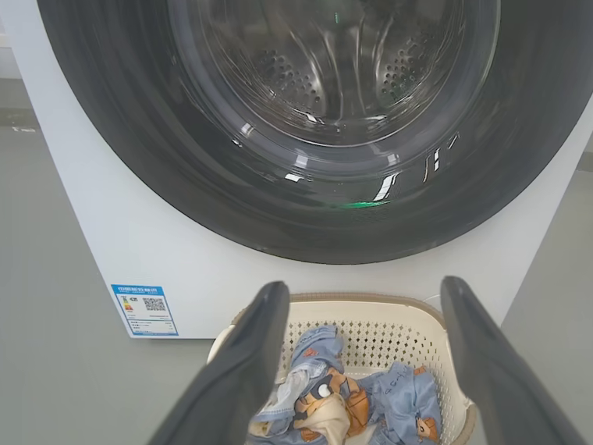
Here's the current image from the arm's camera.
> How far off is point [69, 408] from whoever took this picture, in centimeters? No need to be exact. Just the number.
57
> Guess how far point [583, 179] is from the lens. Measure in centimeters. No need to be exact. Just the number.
106
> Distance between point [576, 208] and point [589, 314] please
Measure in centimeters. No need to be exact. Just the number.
41
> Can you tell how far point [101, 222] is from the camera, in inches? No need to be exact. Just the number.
20
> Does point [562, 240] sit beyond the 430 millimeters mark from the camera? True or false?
True
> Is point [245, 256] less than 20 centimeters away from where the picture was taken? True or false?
False
